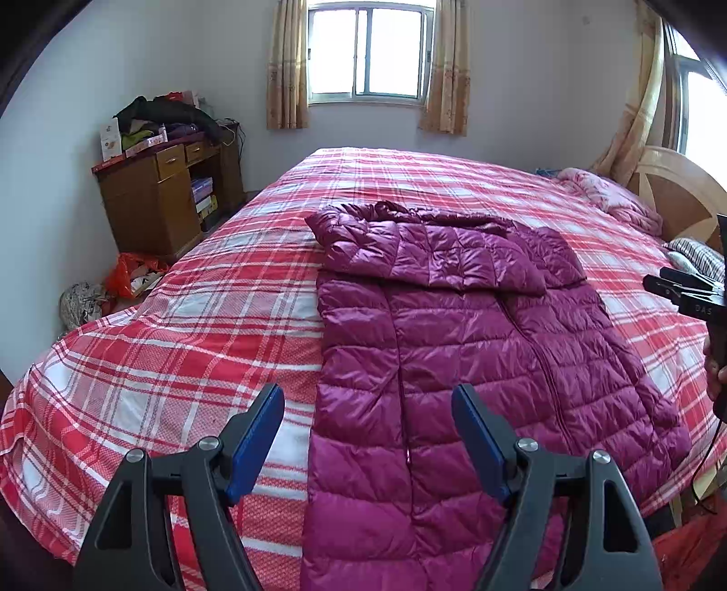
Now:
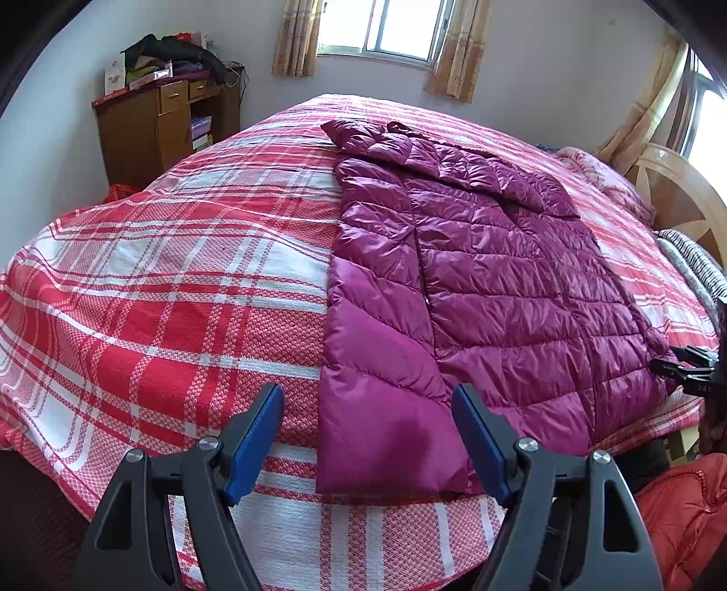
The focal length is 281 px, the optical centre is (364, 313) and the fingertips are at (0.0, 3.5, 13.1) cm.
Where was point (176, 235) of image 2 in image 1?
[171, 396]
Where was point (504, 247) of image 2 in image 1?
[495, 371]
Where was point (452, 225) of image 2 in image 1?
[439, 355]
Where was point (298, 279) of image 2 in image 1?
[281, 463]
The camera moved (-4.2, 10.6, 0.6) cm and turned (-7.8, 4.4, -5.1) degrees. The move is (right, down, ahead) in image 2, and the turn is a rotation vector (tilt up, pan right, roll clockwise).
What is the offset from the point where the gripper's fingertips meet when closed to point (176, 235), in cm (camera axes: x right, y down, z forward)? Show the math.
Same point in image 1: (171, 396)
Lens distortion: too large to triangulate
Estimated depth ≈ 20.9 cm
Right of the camera ≈ -17.3 cm
Down from the camera ≈ -7.2 cm
Offset = (right, down, depth) - fingertips = (-17.3, -7.2, 20.9) - (0.0, 3.5, 13.1) = (-17.3, -10.7, 7.8) cm
Would the fingertips close on that exact spot? no
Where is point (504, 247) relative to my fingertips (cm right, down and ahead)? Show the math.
Same point in image 1: (495, 371)
Lens distortion: too large to triangulate
Estimated depth ≈ 27.8 cm
Right of the camera ≈ 15.5 cm
Down from the camera ≈ -7.3 cm
Offset = (right, down, depth) - fingertips = (15.5, -7.3, 27.8) - (0.0, 3.5, 13.1) = (15.5, -10.8, 14.7) cm
Would the fingertips close on that exact spot? no
